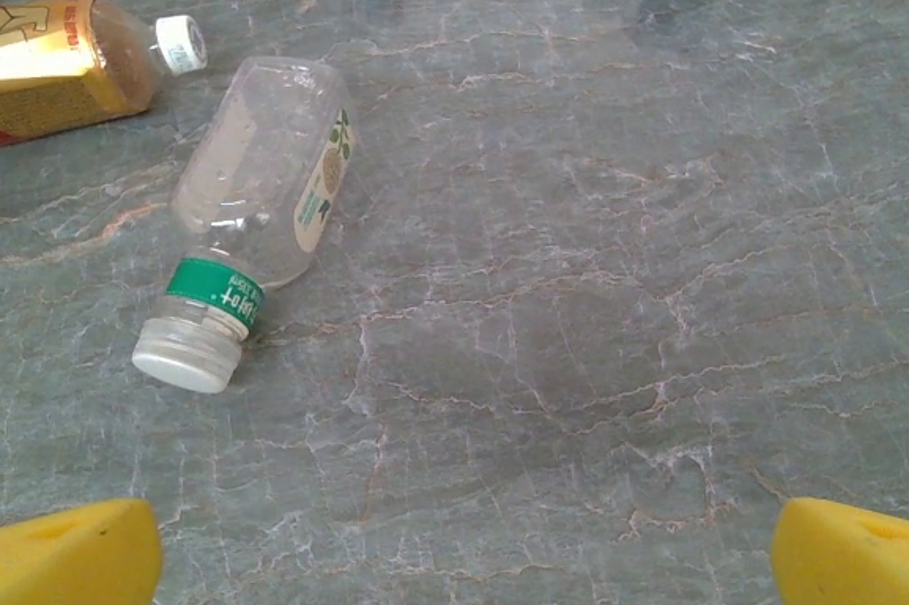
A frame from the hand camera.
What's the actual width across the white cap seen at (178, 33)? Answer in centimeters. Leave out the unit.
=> 2.4
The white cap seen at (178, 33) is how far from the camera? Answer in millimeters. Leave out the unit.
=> 341
